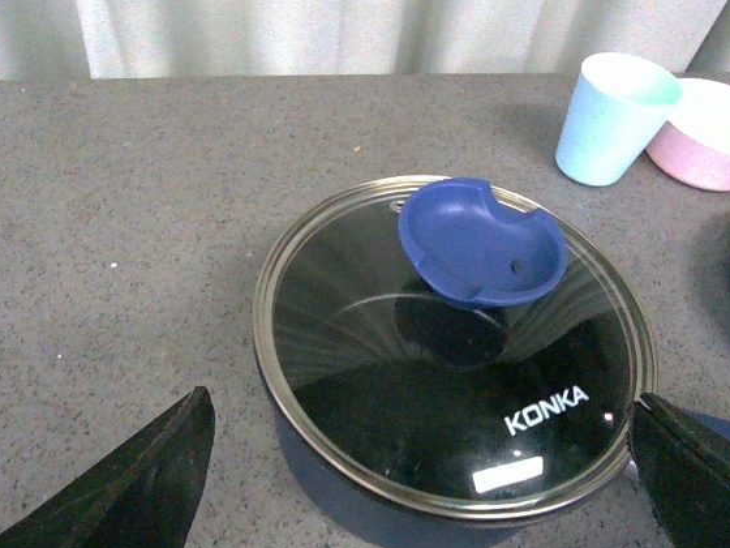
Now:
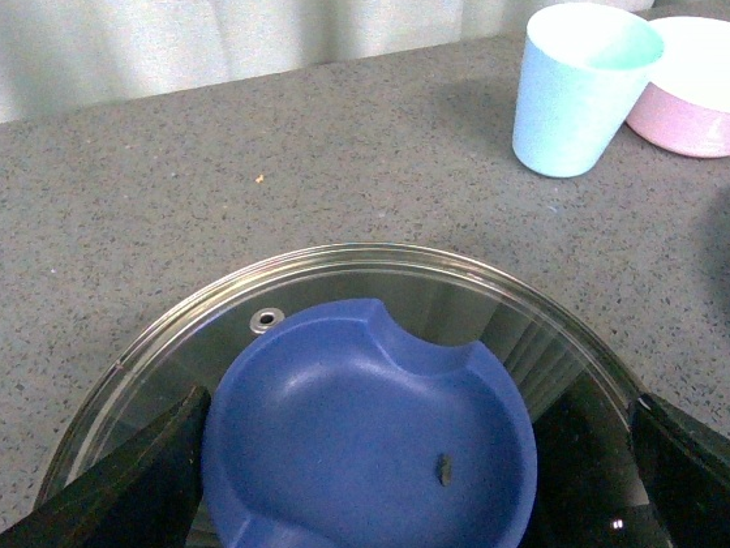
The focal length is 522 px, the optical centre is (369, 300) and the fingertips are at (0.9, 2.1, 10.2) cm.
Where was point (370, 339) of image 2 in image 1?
[481, 199]
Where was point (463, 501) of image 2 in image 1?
[526, 277]
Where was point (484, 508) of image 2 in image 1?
[534, 280]
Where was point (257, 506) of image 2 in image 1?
[427, 253]
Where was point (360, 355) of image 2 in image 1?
[476, 205]
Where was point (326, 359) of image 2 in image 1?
[458, 203]
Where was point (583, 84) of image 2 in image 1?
[617, 111]
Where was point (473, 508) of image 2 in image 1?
[531, 279]
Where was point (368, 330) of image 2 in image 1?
[481, 194]
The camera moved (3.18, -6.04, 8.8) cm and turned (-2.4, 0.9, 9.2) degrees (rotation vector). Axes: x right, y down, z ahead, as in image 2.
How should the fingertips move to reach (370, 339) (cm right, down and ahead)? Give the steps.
In image 1: (481, 199)
Lens distortion: small
With the camera's turn undone = (481, 199) rotated by (2.4, -0.9, -9.2) degrees = (454, 160)
Disparity in y = 160 - 339 = -179 px
Pixels from centre = 160 - 300 = -140 px
Depth = (focal length * move down - pixels from centre * move ahead) / disparity = (522 * (-6.04) - (-140) * 8.8) / (-179) = (-3152.88 - (-1232)) / (-179) = -1920.88 / (-179) = 10.7 cm
Right of the camera = (x - centre x) * depth / focal length = (370 - 369) * 10.7 / 522 = 0.0 cm
Down from the camera = (y - centre y) * depth / focal length = (339 - 300) * 10.7 / 522 = 0.8 cm
Offset = (right, down, depth) - fingertips = (0.0, 0.8, 10.7) - (0.9, 2.1, 10.2) = (-0.9, -1.3, 0.5) cm
Between the fingers? maybe
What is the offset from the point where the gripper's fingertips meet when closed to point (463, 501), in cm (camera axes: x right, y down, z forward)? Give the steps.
In image 1: (526, 277)
Lens distortion: small
With the camera's turn undone = (526, 277) rotated by (2.4, -0.9, -9.2) degrees = (510, 231)
Disparity in y = 231 - 501 = -270 px
Pixels from centre = 231 - 300 = -69 px
Depth = (focal length * move down - pixels from centre * move ahead) / disparity = (522 * (-6.04) - (-69) * 8.8) / (-270) = (-3152.88 - (-607.2)) / (-270) = -2545.68 / (-270) = 9.4 cm
Right of the camera = (x - centre x) * depth / focal length = (463 - 369) * 9.4 / 522 = 1.7 cm
Down from the camera = (y - centre y) * depth / focal length = (501 - 300) * 9.4 / 522 = 3.6 cm
Offset = (right, down, depth) - fingertips = (1.7, 3.6, 9.4) - (0.9, 2.1, 10.2) = (0.8, 1.5, -0.8) cm
Between the fingers? yes
